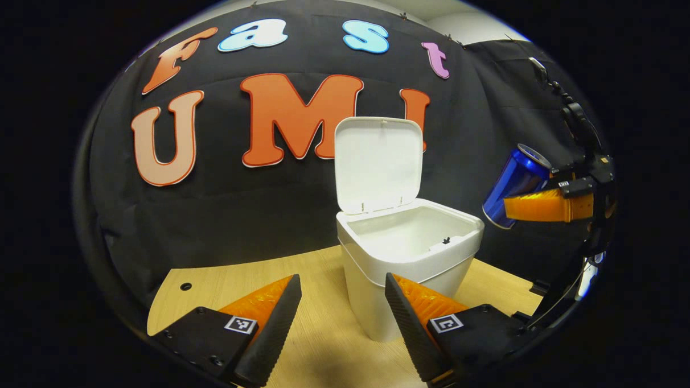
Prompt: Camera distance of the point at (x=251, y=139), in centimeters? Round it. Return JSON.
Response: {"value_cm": 43}

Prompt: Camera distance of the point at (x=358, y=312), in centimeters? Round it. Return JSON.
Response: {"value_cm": 32}

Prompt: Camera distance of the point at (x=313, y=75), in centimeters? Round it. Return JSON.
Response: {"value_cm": 42}

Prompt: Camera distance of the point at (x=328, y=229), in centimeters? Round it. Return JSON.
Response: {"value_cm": 64}

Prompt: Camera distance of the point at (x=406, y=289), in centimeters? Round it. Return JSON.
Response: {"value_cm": 11}

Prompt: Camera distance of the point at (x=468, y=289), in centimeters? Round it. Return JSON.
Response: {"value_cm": 38}

